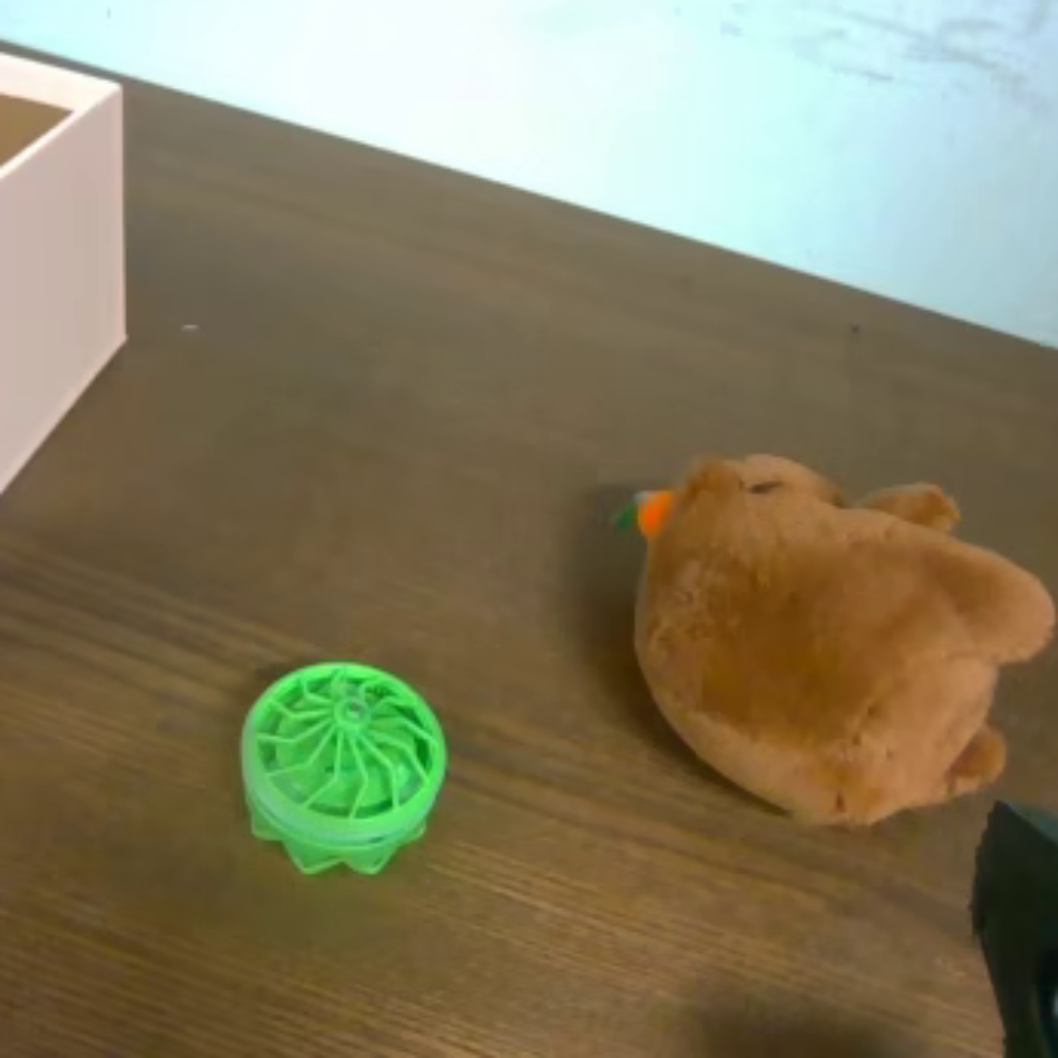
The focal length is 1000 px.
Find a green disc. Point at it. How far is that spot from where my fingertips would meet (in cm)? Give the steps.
Where the fingertips would meet: pixel (439, 868), depth ≈ 9.5 cm
Green disc: pixel (345, 765), depth ≈ 24.7 cm
Ahead = object depth - fingertip depth = 24.7 - 9.5 = 15.2 cm
Right of the fingertips ≈ -2.4 cm
Down from the fingertips ≈ 3.0 cm
Total distance = sqrt(ahead^2 + right^2 + down^2) = sqrt(15.2^2 + (-2.4)^2 + 3.0^2) = 15.7 cm
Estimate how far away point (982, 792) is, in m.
0.315
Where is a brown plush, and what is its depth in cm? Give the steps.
Position in the image: (838, 645)
Opposite edges: (637, 611), (999, 675)
Span in pixels = sqrt((999 - 637)^2 + (675 - 611)^2) = 368 px
True span ≈ 9.4 cm
Depth = focal length * true span / span in pixels = 1000 * 9.4 / 368 = 25.5 cm
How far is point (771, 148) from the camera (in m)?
0.568
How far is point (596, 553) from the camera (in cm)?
36.5
